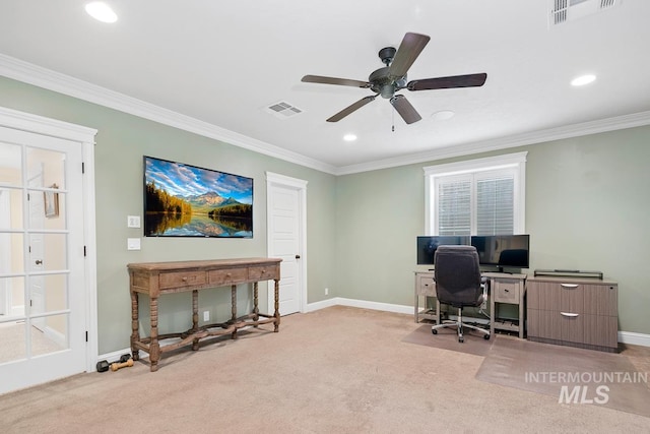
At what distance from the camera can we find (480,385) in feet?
8.55

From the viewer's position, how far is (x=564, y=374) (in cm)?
280

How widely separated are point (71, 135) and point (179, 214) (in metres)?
1.20

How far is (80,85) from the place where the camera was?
9.35 ft

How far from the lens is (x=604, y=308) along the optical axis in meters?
3.35

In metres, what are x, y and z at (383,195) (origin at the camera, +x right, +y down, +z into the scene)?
(1.01, -0.37, 5.56)

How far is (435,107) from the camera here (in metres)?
3.38

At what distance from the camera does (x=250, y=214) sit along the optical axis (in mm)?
4426

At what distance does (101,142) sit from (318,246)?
11.6 feet

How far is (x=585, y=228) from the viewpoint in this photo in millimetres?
3900

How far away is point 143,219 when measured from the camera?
329 centimetres

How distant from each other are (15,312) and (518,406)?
3.84 meters

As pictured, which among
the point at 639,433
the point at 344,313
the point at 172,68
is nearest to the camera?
the point at 639,433

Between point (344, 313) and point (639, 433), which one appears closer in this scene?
point (639, 433)

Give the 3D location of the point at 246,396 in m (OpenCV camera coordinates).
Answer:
(-0.60, 1.37, 2.44)

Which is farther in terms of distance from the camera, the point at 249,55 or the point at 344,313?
the point at 344,313

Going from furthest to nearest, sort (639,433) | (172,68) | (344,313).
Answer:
(344,313) → (172,68) → (639,433)

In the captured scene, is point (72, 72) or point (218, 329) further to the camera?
point (218, 329)

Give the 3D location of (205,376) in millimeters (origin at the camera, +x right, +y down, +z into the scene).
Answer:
(-1035, 1383, 2779)

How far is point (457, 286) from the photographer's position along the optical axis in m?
3.78

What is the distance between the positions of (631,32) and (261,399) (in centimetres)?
364

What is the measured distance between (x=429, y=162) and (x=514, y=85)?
2238 millimetres

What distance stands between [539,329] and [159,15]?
4.63 metres
